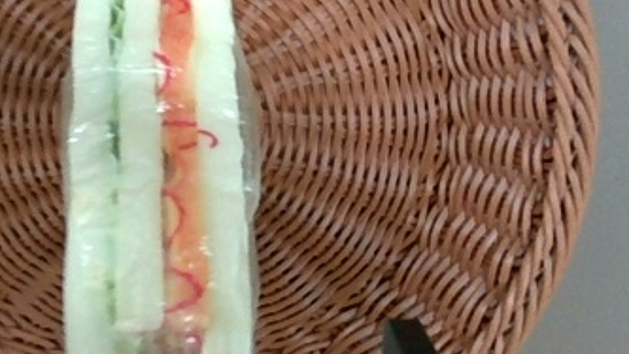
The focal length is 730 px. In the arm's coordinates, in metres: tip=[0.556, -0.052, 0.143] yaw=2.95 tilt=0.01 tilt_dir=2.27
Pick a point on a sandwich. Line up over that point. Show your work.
Sandwich: at (155, 178)
Spot straight below the gripper: (176, 290)
Offset right in the image ≈ -0.007 m
Offset up in the image ≈ 0.024 m
Image right, in the arm's axes = (cos(yaw), sin(yaw)) = (cos(2.95), sin(2.95)) = (-0.982, 0.190)
Image up, in the arm's axes = (-sin(yaw), cos(yaw)) = (-0.190, -0.982)
Move = offset right · image right + offset up · image up = -0.007 · (-0.982, 0.190) + 0.024 · (-0.190, -0.982) = (0.002, -0.025) m
New position = tip + move = (0.556, -0.052) + (0.002, -0.025) = (0.558, -0.077) m
Distance to move = √(0.002² + (-0.025)²) = 0.025 m
Lined up before moving (within 0.02 m)? 0.025 ≥ 0.02, so no
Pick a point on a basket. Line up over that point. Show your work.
Basket: at (431, 10)
Spot straight below the gripper: (176, 290)
Offset right in the image ≈ 0.093 m
Offset up in the image ≈ 0.064 m
Image right, in the arm's axes = (cos(yaw), sin(yaw)) = (cos(2.95), sin(2.95)) = (-0.982, 0.190)
Image up, in the arm's axes = (-sin(yaw), cos(yaw)) = (-0.190, -0.982)
Move = offset right · image right + offset up · image up = 0.093 · (-0.982, 0.190) + 0.064 · (-0.190, -0.982) = (-0.103, -0.045) m
New position = tip + move = (0.556, -0.052) + (-0.103, -0.045) = (0.453, -0.097) m
Distance to move = √((-0.103)² + (-0.045)²) = 0.112 m
Lined up before moving (within 0.02 m)? 0.112 ≥ 0.02, so no
